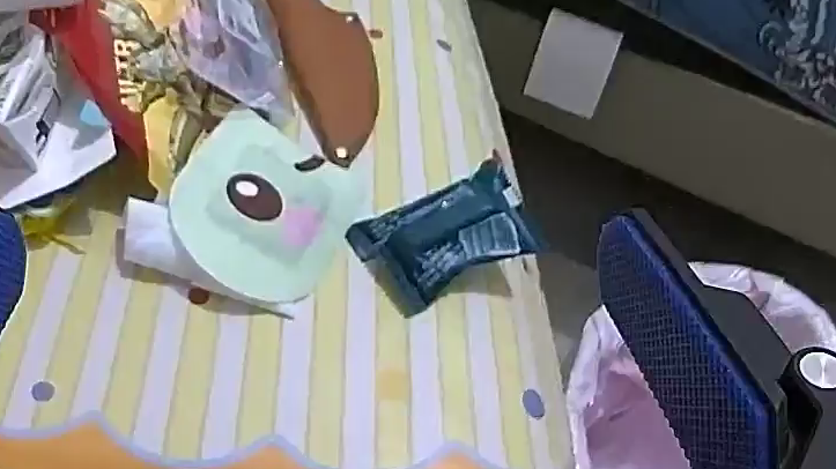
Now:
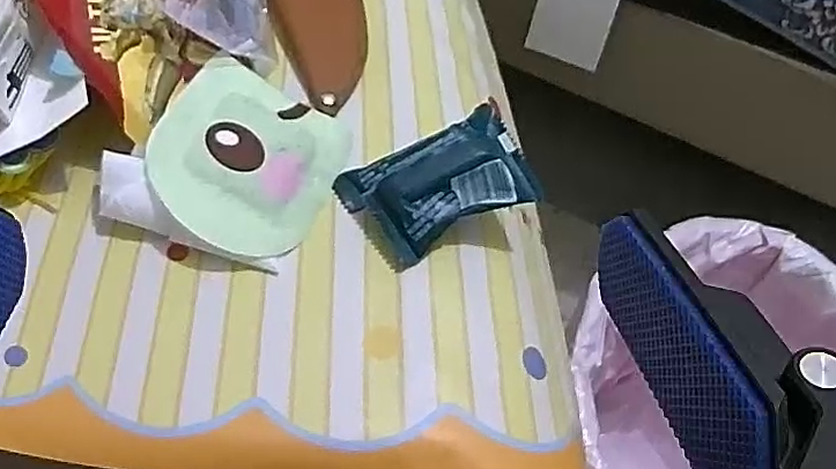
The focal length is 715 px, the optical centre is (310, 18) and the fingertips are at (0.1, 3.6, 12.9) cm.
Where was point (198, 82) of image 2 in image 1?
[219, 134]
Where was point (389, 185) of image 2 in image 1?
[400, 236]
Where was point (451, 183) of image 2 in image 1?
[458, 235]
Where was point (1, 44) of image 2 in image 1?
[32, 94]
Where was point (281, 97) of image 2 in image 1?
[297, 149]
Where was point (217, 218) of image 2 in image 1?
[237, 265]
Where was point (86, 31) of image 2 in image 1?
[113, 83]
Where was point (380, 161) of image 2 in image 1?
[391, 212]
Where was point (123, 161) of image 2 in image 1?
[147, 207]
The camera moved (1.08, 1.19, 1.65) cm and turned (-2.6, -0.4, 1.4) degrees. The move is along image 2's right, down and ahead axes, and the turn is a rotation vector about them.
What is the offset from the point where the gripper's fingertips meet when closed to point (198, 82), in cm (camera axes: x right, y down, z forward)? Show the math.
In image 1: (219, 134)
Lens distortion: small
With the camera's turn undone = (219, 134) rotated by (2.6, 0.4, -1.4) degrees = (227, 103)
Shift in x = 227 − 198 = 29 px
Pixels from centre = 227 − 310 = -83 px
Depth = (focal length × move right − pixels from centre × move ahead) / shift = (715 × 1.08 − (-83) × 1.65) / 29 = (772.2 − (-136.95)) / 29 = 909.15 / 29 = 31.3 cm
Right of the camera = (x − centre x) × depth / focal length = (198 − 310) × 31.3 / 715 = -4.9 cm
Down from the camera = (y − centre y) × depth / focal length = (82 − 18) × 31.3 / 715 = 2.8 cm
Offset = (right, down, depth) − fingertips = (-4.9, 2.8, 31.3) − (0.1, 3.6, 12.9) = (-5.0, -0.8, 18.4) cm
Between the fingers? no
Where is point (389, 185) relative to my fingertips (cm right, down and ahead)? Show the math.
In image 1: (400, 236)
Lens distortion: too large to triangulate
Depth ≈ 29.0 cm
Right of the camera ≈ 3.3 cm
Down from the camera ≈ 6.9 cm
Offset = (right, down, depth) − fingertips = (3.3, 6.9, 29.0) − (0.1, 3.6, 12.9) = (3.2, 3.3, 16.1) cm
Between the fingers? no
